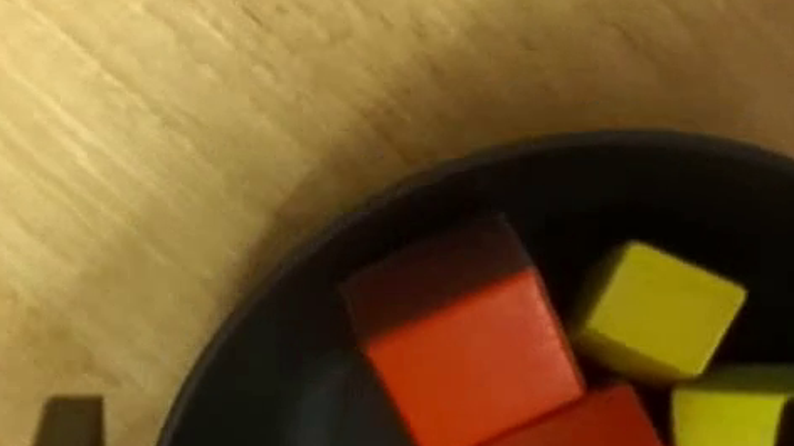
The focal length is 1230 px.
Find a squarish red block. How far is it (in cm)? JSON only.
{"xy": [449, 305], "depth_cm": 24.3}
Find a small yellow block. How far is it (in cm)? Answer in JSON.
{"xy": [660, 305], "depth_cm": 25.7}
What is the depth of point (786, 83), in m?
0.268
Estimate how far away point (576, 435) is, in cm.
25.7
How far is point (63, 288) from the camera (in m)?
0.287
